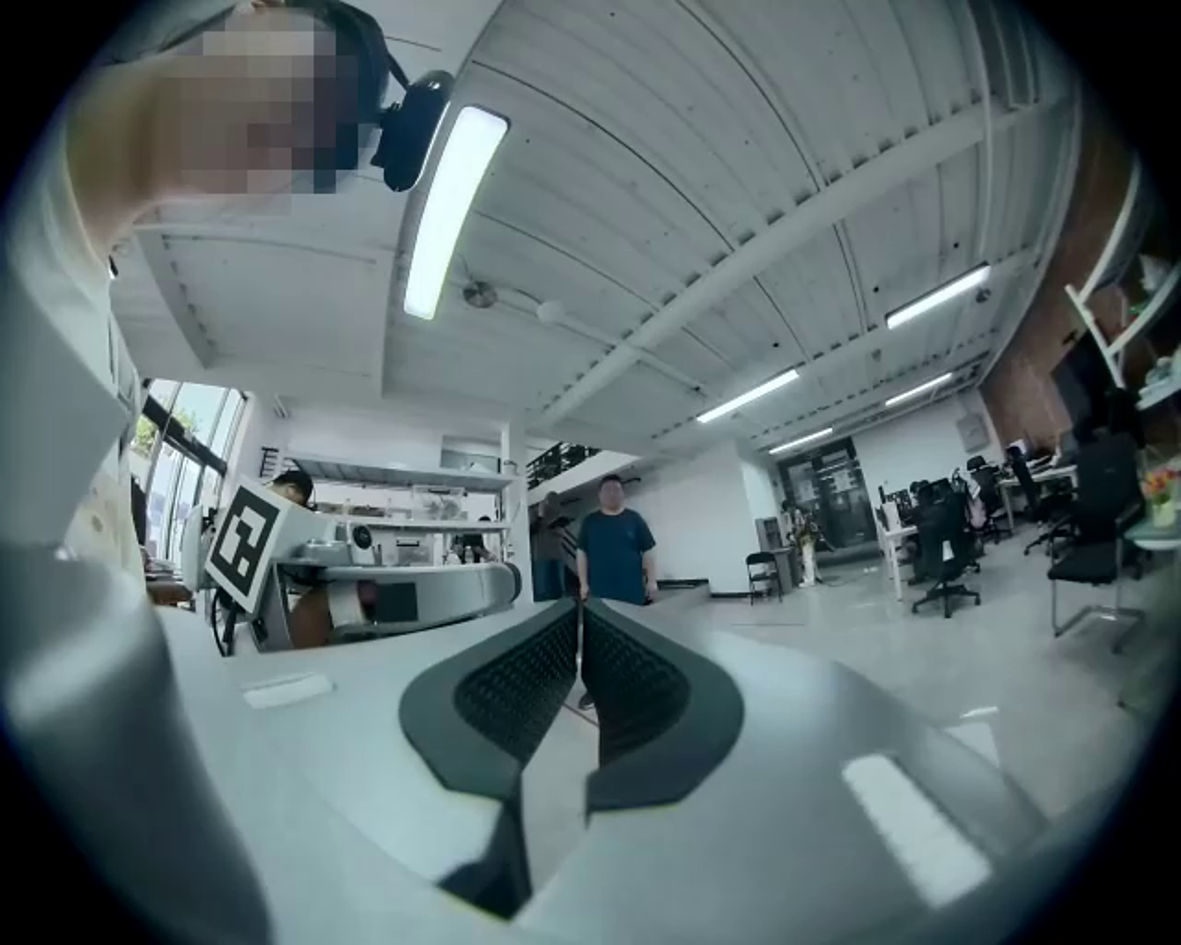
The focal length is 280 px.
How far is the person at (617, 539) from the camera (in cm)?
222.5
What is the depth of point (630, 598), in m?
1.953
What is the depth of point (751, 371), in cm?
299.0
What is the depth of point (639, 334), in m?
2.232
